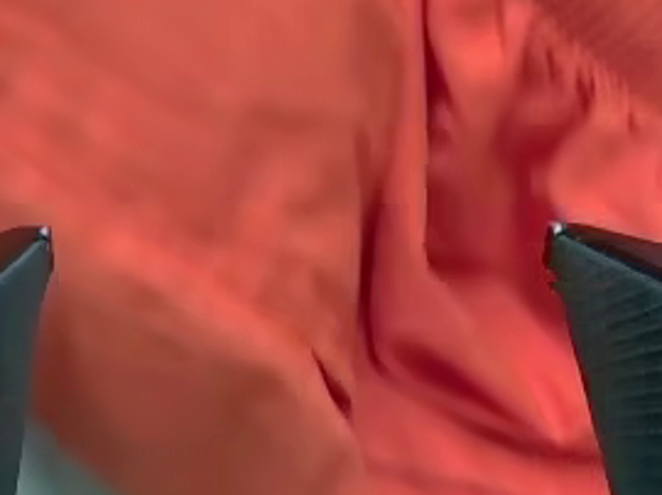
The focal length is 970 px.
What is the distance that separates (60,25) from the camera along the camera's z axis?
122 millimetres

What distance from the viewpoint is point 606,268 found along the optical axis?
3.83 inches

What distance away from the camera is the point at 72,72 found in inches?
4.82

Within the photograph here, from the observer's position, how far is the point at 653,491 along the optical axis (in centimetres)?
8.9

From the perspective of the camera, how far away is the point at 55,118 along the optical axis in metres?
0.121
